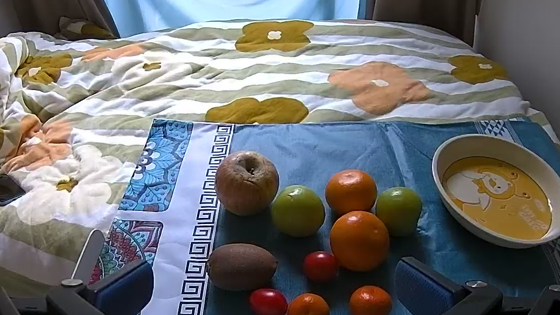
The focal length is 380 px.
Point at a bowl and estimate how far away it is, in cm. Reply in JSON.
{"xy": [456, 148], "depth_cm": 48.1}
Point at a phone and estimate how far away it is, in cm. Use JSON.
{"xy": [3, 187], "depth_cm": 76.9}
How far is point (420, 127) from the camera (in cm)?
56.5
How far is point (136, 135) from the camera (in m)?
0.928
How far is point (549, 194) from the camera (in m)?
0.418
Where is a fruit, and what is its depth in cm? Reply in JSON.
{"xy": [360, 240], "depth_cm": 35.0}
